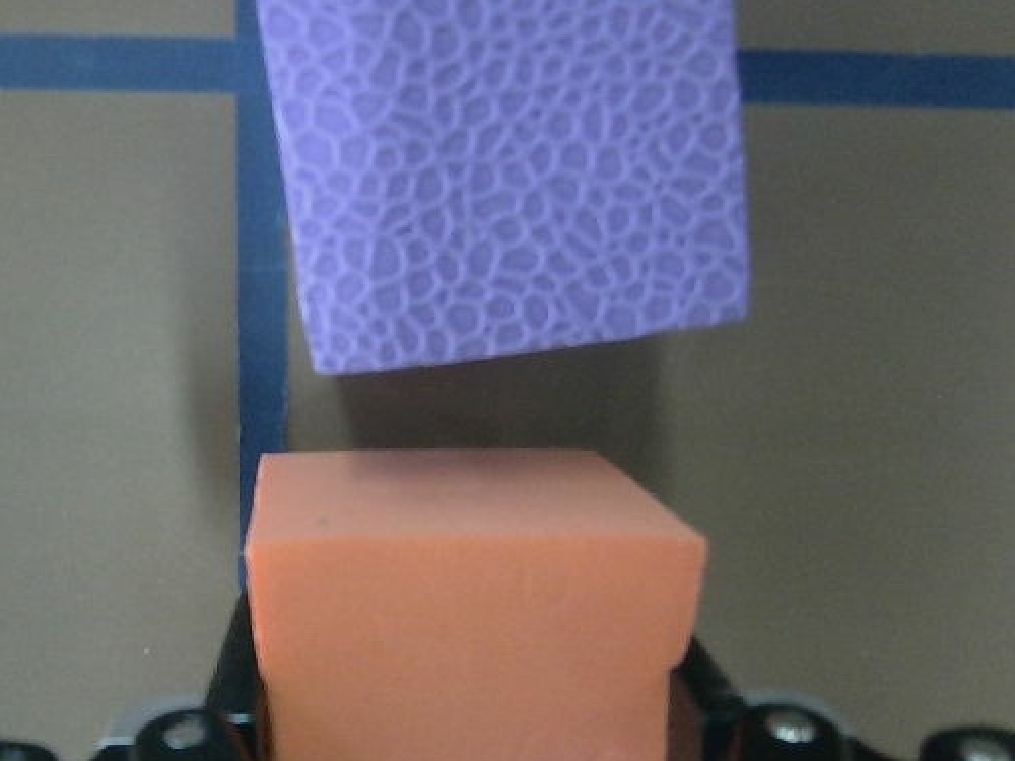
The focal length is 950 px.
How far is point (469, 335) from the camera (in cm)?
12.2
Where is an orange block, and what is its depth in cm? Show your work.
Position in the image: (476, 615)
Edges: (262, 675), (666, 675)
Span in pixels = 666 - 262 = 404 px
True span ≈ 5.3 cm
Distance = focal length * true span / span in pixels = 950 * 5.3 / 404 = 12.5 cm
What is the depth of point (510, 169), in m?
0.118
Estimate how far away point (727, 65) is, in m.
0.116
